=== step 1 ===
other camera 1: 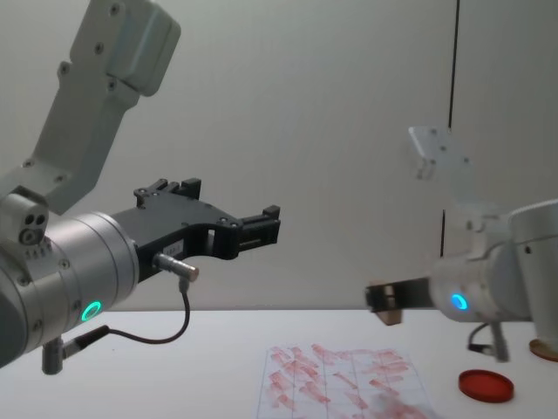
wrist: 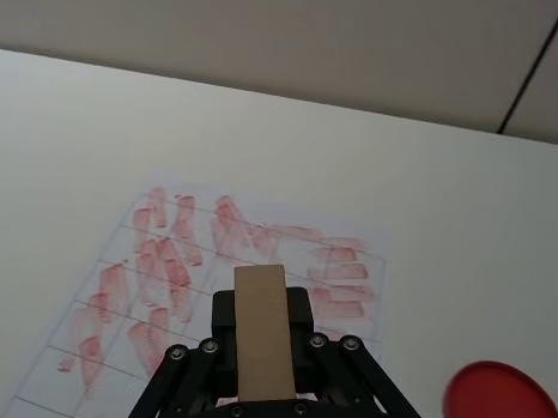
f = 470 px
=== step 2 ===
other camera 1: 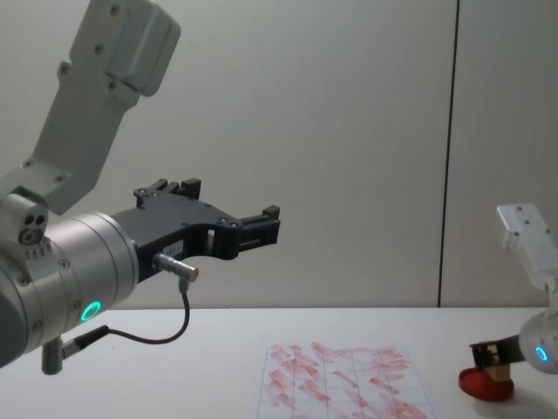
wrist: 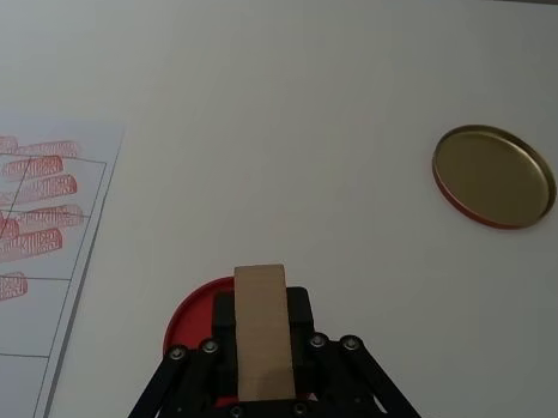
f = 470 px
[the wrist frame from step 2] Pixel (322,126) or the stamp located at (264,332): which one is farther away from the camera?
pixel (322,126)

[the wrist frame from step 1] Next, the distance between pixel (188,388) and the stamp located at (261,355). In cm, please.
2.6 cm

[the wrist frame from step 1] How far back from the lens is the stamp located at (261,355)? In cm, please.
15.1 cm

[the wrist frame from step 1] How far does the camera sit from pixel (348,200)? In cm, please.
37.8 cm

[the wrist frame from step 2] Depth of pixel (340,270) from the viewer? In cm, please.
22.9 cm

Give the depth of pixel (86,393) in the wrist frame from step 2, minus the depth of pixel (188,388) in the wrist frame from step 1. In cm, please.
5.0 cm

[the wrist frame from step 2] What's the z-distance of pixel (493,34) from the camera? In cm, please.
34.0 cm

